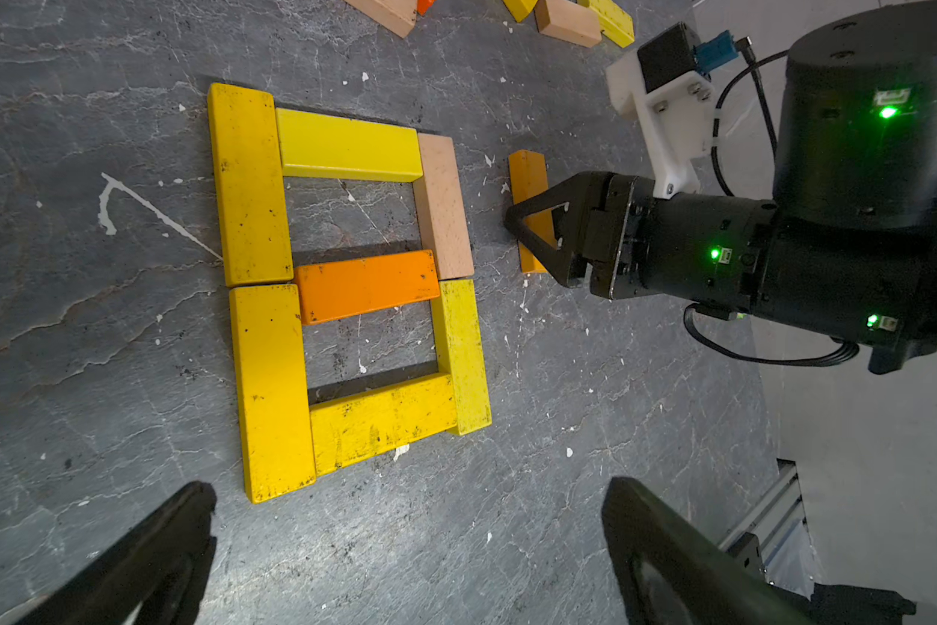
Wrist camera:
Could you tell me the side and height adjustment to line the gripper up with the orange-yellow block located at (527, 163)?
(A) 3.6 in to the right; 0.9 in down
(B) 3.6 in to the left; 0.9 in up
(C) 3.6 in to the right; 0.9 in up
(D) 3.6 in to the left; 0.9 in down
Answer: C
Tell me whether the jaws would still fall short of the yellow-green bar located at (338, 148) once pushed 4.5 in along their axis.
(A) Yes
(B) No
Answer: A
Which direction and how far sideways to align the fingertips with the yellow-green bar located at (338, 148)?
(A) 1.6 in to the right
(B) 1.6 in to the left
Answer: B
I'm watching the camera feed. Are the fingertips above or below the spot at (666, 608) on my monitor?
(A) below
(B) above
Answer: B
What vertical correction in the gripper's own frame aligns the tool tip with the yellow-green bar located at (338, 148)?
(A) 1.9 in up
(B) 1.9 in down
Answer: A
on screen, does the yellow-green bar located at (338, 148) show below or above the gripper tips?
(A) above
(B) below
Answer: A
